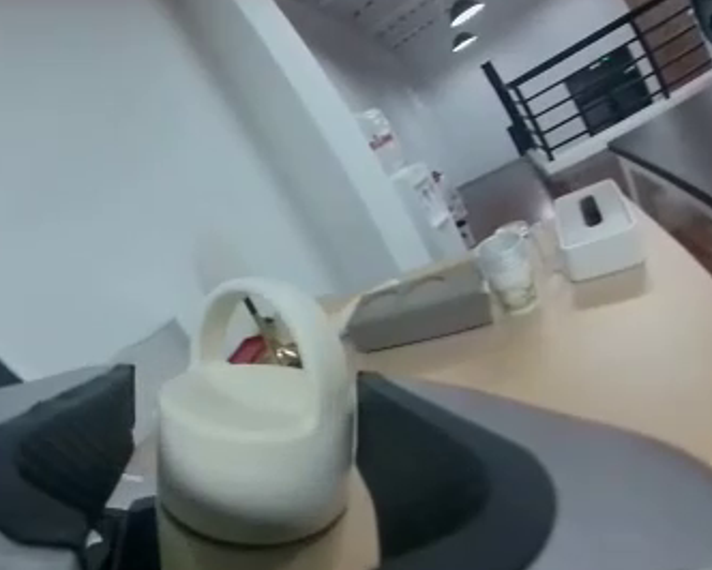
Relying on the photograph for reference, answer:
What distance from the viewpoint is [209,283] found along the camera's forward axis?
0.582 m

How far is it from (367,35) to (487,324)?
15.993 feet

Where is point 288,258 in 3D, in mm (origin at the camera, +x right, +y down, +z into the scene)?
(-249, -98, 1211)

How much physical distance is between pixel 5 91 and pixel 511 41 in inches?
226.72

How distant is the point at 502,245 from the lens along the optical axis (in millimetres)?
505

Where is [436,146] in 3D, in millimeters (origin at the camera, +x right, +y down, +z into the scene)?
(1233, -1905, 4550)

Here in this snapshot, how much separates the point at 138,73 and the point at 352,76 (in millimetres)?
2538

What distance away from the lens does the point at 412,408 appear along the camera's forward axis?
77 mm

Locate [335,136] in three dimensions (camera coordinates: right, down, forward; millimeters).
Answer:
(-61, -633, 1316)

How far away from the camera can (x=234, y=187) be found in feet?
3.428

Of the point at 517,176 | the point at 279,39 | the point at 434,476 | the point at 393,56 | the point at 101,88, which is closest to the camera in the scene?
the point at 434,476

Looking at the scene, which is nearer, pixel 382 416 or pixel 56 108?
pixel 382 416

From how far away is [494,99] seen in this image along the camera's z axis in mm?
4399

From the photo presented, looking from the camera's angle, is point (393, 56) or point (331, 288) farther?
point (393, 56)

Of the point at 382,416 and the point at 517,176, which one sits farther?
the point at 517,176

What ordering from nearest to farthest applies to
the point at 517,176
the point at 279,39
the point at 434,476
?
the point at 434,476 → the point at 279,39 → the point at 517,176

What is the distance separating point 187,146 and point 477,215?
2.921 metres

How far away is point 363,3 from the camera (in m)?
3.267

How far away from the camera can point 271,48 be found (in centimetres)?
111.6

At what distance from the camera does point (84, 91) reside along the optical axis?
0.580 metres

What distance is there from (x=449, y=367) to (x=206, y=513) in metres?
0.460

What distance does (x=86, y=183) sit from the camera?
57.7 centimetres

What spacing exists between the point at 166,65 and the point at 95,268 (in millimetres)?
855
